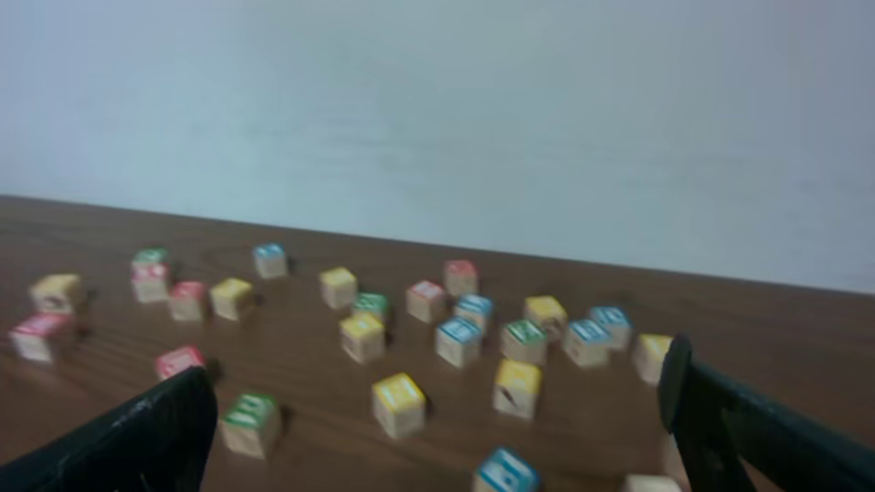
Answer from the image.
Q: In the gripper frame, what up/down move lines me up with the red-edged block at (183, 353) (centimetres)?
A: down by 17.2 cm
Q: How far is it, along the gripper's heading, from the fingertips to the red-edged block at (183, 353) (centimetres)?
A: 23.2 cm
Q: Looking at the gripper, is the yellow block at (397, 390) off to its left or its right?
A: left
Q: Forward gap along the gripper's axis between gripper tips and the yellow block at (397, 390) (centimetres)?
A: 19.7 cm
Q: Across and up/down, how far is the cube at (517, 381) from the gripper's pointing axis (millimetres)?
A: right by 67 mm, down by 179 mm
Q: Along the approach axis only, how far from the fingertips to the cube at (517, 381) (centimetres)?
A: 20.8 cm
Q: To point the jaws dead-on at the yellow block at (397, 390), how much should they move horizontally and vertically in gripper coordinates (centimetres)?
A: left by 3.0 cm, down by 17.8 cm
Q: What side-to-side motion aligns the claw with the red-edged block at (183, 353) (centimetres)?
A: left by 21.6 cm
